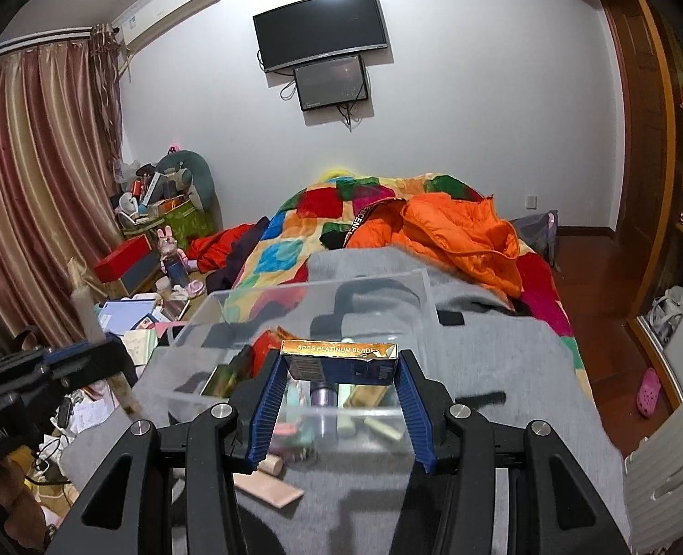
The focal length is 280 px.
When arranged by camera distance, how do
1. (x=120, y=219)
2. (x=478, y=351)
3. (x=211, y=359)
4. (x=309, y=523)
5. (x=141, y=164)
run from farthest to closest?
(x=141, y=164), (x=120, y=219), (x=211, y=359), (x=478, y=351), (x=309, y=523)

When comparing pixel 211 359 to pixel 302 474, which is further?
pixel 211 359

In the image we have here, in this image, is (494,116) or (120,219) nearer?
(494,116)

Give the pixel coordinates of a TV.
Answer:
(320, 28)

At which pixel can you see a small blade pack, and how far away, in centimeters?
(338, 361), 10.9 centimeters

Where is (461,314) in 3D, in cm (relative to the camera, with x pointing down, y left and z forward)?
(4.7, -15.8, 34.6)

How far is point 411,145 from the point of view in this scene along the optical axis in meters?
1.540

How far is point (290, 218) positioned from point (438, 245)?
20.97 inches

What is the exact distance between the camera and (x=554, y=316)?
490mm

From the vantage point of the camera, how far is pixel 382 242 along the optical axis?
0.562m

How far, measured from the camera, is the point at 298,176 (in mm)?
1741

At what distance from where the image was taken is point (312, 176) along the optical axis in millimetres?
1735

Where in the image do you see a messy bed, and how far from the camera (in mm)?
[434, 240], 481 mm

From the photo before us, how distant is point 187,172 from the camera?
1629 mm

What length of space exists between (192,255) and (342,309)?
119.0 cm

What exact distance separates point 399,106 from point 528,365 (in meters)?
1.616

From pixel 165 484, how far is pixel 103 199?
7.288ft

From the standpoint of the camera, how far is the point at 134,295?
993 millimetres

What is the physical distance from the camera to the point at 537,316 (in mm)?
492

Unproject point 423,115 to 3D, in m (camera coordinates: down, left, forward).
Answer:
(-0.960, -0.483, 1.422)
